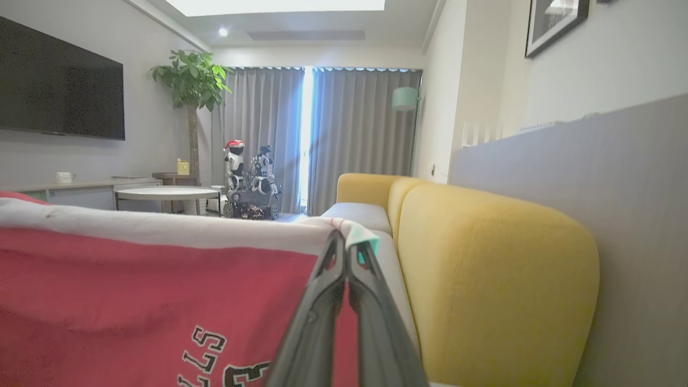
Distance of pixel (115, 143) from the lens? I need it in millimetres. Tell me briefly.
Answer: The depth of pixel (115, 143) is 2534 mm.
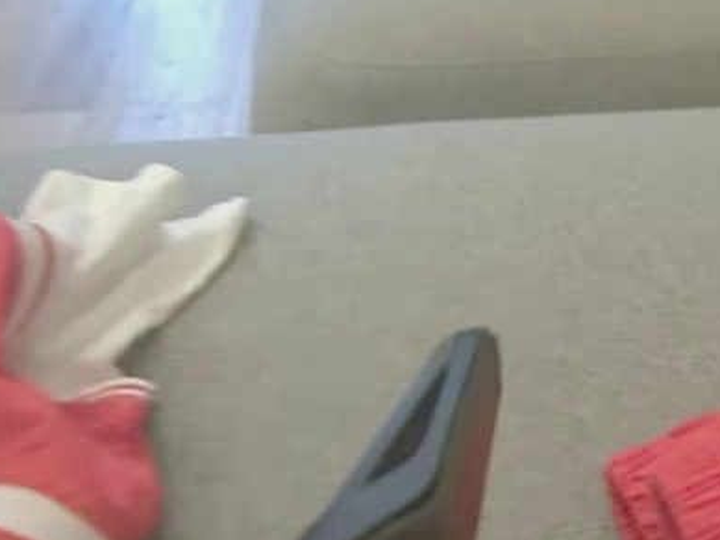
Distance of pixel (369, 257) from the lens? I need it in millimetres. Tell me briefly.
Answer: The depth of pixel (369, 257) is 349 mm.
